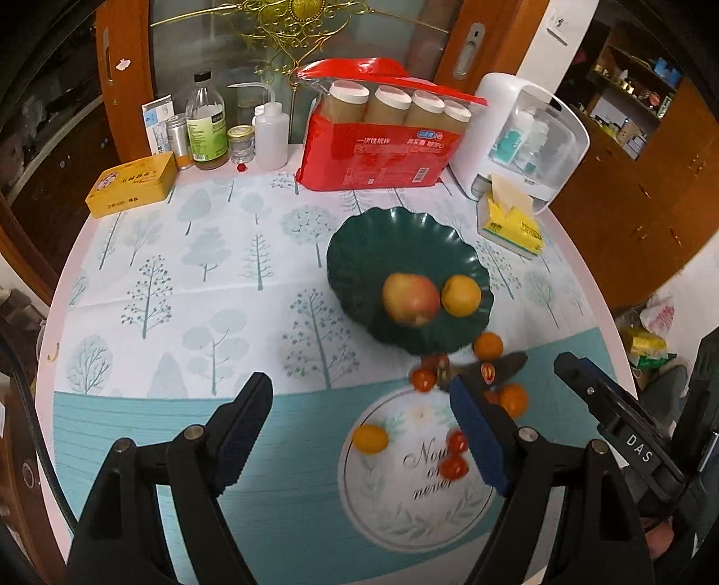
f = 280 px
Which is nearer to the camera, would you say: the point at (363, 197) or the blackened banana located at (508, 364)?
blackened banana located at (508, 364)

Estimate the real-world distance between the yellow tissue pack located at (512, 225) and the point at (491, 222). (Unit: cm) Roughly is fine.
4

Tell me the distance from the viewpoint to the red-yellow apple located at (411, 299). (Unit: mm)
291

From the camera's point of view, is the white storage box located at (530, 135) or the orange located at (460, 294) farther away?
white storage box

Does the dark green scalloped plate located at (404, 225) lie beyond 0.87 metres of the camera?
Nope.

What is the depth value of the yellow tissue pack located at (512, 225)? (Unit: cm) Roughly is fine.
43

